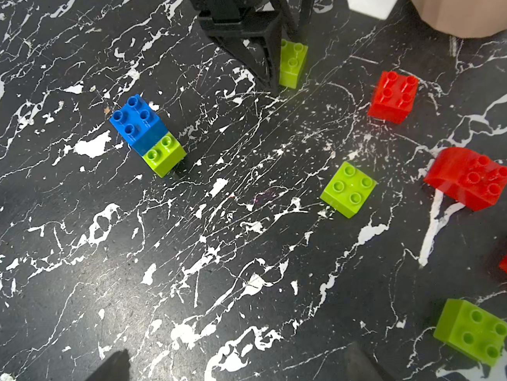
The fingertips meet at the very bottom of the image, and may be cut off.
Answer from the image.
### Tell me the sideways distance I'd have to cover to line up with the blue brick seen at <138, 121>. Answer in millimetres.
84 mm left

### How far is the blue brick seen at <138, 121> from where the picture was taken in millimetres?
210 mm

